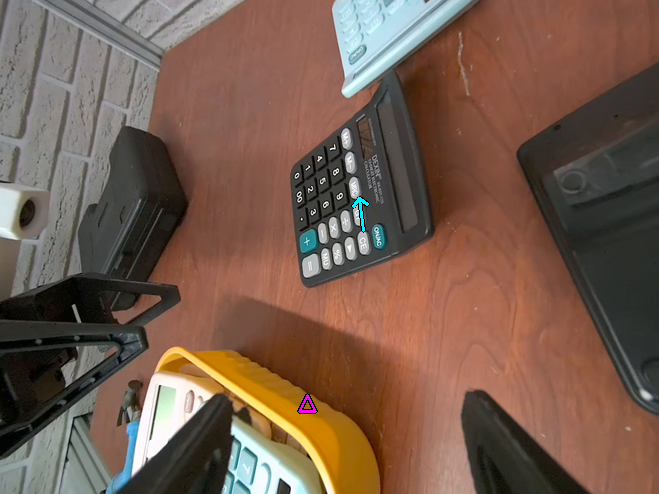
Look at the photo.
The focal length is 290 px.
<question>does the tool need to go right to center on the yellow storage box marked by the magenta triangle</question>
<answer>No.</answer>
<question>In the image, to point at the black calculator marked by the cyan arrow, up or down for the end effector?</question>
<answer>Up.</answer>
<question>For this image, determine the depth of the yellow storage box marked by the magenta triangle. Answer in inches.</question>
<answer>Approx. 9.1 inches.</answer>
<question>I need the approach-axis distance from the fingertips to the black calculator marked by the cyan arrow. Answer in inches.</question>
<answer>Approx. 6.2 inches.</answer>
